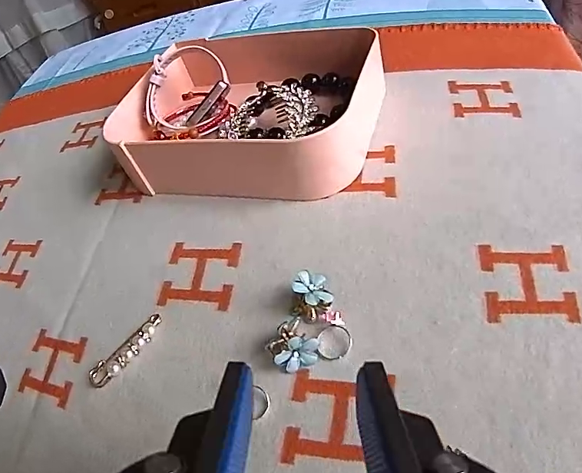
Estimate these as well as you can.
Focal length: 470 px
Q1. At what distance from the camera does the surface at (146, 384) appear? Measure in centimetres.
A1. 22.4 cm

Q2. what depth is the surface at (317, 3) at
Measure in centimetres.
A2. 46.3 cm

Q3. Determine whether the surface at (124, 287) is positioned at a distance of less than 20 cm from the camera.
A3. nope

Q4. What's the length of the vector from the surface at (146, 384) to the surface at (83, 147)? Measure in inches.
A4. 10.2 in

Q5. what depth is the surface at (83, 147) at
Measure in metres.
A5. 0.395 m

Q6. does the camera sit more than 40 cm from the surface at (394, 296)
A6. nope

